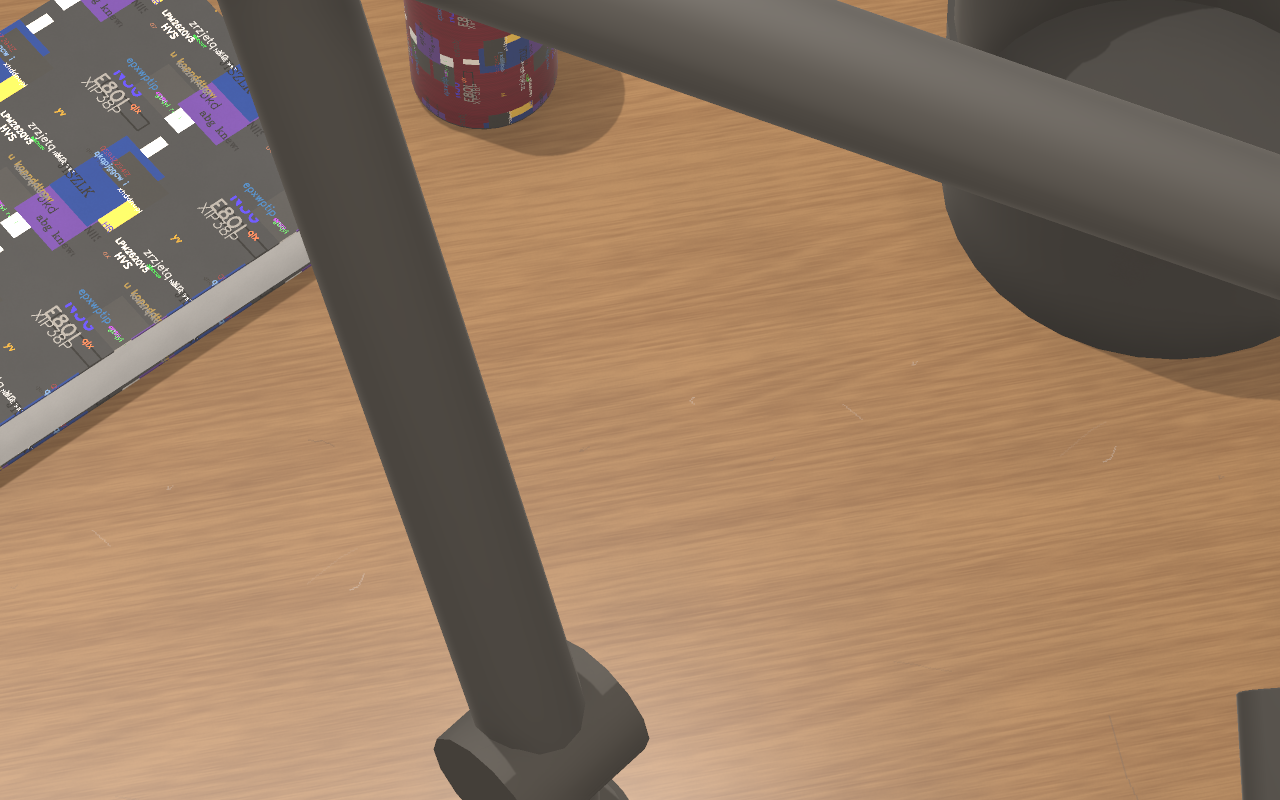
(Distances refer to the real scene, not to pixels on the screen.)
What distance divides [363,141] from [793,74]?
15.4 cm

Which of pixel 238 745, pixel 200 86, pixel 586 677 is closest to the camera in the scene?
pixel 586 677

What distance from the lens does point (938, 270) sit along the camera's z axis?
1.865 meters

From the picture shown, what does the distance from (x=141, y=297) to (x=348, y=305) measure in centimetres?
42.8

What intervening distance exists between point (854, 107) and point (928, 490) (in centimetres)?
53.8

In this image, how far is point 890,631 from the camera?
1.770 meters

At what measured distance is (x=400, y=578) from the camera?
70.31 inches

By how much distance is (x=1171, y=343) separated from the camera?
1.828 m

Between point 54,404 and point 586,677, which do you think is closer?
point 586,677

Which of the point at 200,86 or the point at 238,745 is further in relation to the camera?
the point at 200,86

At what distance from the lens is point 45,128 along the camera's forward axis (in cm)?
187.1

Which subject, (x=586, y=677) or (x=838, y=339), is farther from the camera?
(x=838, y=339)

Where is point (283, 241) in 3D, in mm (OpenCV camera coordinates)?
(-153, -68, 1843)

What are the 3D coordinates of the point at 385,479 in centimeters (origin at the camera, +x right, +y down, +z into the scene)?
(-10.8, 3.4, 181.2)

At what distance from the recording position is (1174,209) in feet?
4.229

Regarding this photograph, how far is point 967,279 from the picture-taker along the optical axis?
1862 mm

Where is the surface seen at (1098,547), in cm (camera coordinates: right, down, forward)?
(19.2, 6.2, 179.0)

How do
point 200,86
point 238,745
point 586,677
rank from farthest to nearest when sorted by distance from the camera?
point 200,86 > point 238,745 > point 586,677

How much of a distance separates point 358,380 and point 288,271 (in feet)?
1.385

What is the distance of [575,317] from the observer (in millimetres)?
1854

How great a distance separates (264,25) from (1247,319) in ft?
2.071

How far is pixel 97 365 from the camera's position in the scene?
181.2 cm

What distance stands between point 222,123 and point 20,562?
0.718 ft
